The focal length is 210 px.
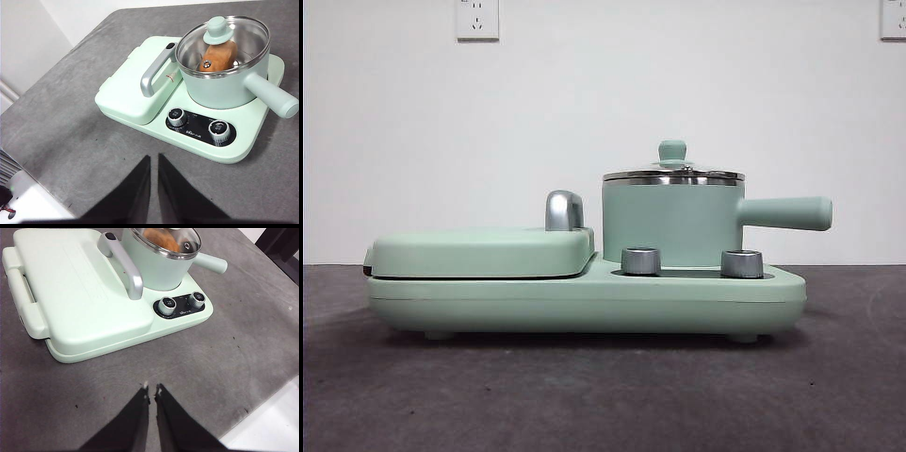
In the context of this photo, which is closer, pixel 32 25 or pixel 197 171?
pixel 197 171

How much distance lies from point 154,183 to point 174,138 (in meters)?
0.097

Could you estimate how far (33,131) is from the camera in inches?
25.41

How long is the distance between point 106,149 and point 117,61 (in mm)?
352

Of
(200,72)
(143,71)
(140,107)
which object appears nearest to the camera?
(200,72)

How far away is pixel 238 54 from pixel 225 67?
0.164 ft

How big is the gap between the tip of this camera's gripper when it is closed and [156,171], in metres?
0.310

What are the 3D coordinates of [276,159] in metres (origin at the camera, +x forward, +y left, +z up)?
(0.355, -0.207, -0.081)

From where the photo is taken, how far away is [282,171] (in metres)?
0.341

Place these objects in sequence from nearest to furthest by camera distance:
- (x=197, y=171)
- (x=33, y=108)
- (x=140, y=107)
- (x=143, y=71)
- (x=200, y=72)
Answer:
(x=200, y=72)
(x=197, y=171)
(x=140, y=107)
(x=143, y=71)
(x=33, y=108)

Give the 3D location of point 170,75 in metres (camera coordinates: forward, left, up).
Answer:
(0.452, -0.037, 0.077)

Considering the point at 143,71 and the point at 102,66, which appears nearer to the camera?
the point at 143,71

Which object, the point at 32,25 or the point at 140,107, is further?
the point at 32,25

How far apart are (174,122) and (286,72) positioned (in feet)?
0.912

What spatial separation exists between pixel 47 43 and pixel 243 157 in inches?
61.28

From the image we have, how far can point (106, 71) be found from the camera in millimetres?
717

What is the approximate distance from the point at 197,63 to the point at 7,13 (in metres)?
1.382

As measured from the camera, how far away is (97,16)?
1188 millimetres

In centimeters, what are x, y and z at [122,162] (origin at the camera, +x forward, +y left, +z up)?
(46.1, 6.8, -11.3)

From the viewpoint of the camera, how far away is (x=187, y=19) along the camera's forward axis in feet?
2.455

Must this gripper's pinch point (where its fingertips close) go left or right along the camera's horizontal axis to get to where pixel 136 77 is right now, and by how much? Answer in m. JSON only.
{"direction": "left", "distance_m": 0.039}

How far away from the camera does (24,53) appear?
4.633ft

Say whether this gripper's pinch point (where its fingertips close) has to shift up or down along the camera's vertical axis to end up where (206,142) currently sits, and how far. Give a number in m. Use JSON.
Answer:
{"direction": "down", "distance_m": 0.024}

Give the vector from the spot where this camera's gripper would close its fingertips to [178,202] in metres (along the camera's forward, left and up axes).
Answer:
(-0.049, -0.008, -0.002)

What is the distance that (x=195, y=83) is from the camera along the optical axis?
36.8 centimetres

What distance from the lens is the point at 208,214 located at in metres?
0.068

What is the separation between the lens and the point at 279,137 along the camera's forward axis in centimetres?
37.6
